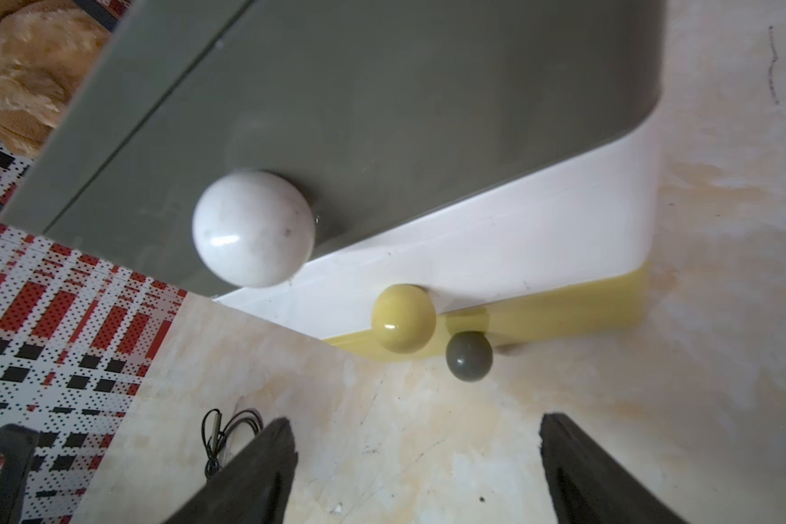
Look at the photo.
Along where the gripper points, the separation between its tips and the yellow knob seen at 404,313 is 4.0 centimeters.
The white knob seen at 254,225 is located 7.5 centimeters from the end effector's fingertips.
